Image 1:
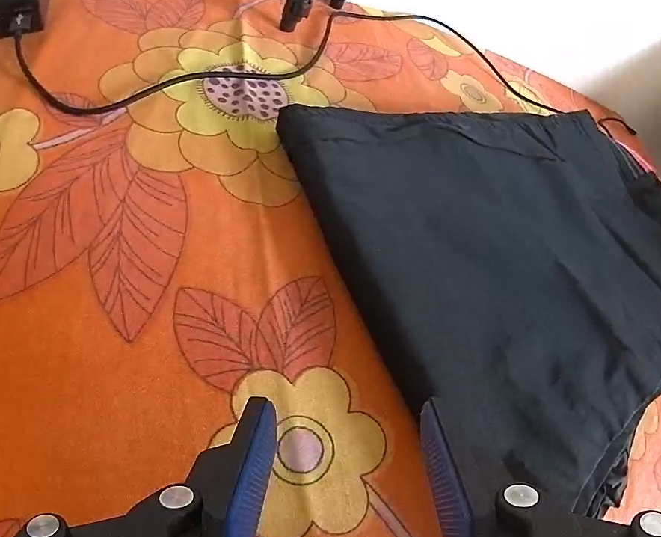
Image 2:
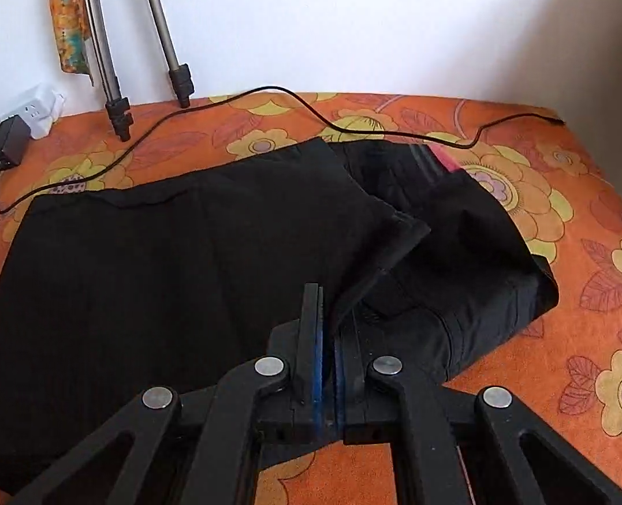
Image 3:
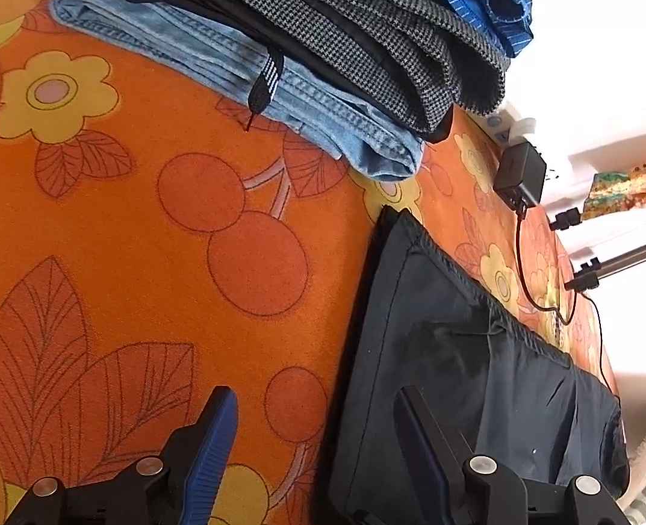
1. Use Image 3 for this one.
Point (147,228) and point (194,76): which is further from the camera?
Point (194,76) is further away.
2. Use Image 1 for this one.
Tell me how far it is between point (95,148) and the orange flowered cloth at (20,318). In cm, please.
Roughly 9.5 centimetres in a straight line.
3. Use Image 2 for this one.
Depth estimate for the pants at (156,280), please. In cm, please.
Somewhere near 21.6 centimetres.
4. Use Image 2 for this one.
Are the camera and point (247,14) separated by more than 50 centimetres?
No
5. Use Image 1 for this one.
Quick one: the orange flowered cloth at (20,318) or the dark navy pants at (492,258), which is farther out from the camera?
Farther: the dark navy pants
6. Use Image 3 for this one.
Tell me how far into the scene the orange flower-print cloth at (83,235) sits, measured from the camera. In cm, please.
The orange flower-print cloth at (83,235) sits about 12.2 centimetres away.
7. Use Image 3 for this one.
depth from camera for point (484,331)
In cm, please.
About 23.9 centimetres.
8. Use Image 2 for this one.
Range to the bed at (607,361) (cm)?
The bed at (607,361) sits about 17.0 centimetres away.
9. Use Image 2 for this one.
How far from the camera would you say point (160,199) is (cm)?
It's 25.8 centimetres away.
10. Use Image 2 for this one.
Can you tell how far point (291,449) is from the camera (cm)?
Estimated at 15.4 centimetres.
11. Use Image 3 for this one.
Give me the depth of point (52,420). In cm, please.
I'd say 9.3 centimetres.
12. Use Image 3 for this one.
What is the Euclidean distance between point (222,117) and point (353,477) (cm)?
Roughly 19.1 centimetres.
